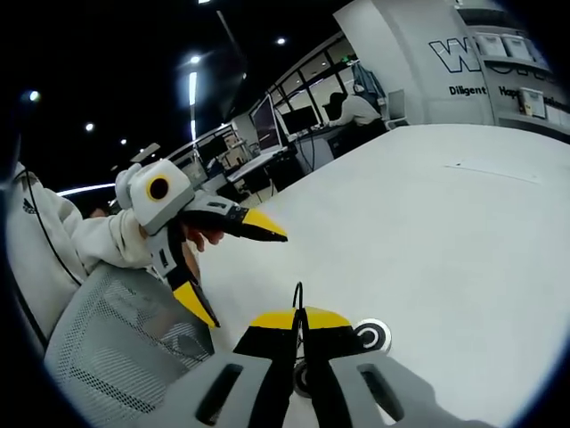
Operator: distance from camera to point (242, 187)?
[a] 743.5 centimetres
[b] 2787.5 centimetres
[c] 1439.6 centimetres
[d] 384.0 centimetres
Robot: [d]
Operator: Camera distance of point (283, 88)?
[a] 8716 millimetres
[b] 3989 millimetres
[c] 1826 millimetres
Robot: [b]
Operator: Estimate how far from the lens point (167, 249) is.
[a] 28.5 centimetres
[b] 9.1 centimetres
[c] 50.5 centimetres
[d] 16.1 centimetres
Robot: [d]
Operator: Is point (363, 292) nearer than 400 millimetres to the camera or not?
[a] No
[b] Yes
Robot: [b]
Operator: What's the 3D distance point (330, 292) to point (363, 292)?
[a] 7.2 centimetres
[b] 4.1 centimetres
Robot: [b]
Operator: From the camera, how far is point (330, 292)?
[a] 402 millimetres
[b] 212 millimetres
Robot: [b]
